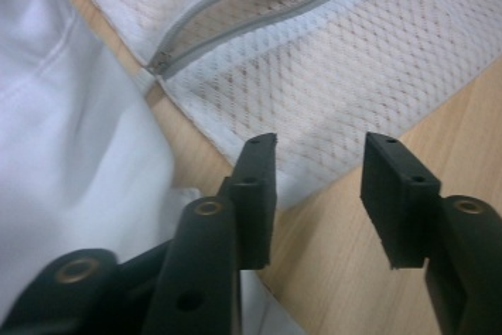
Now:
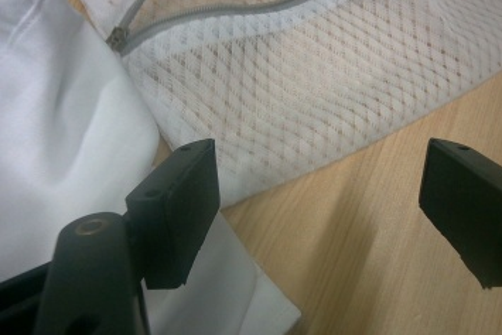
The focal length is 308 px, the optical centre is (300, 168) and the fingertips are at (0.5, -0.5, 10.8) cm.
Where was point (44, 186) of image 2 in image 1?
[59, 211]
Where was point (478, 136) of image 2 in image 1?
[485, 129]
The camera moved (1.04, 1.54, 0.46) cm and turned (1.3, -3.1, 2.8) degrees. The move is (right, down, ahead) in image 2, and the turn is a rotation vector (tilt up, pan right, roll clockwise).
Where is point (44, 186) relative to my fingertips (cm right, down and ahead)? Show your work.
Same point in image 1: (59, 211)
Lens distortion: small
With the camera's turn undone = (59, 211) rotated by (-1.3, 3.1, -2.8) degrees = (86, 227)
Disparity in x = 86 − 44 = 42 px
Pixels from centre = 86 − 300 = -214 px
Depth = (focal length × move right − pixels from centre × move ahead) / disparity = (308 × 1.04 − (-214) × 0.46) / 42 = (320.32 − (-98.44)) / 42 = 418.76 / 42 = 10.0 cm
Right of the camera = (x − centre x) × depth / focal length = (44 − 300) × 10.0 / 308 = -8.3 cm
Down from the camera = (y − centre y) × depth / focal length = (186 − 168) × 10.0 / 308 = 0.6 cm
Offset = (right, down, depth) − fingertips = (-8.3, 0.6, 10.0) − (0.5, -0.5, 10.8) = (-8.8, 1.1, -0.8) cm
Would closing now pinch that exact spot? no
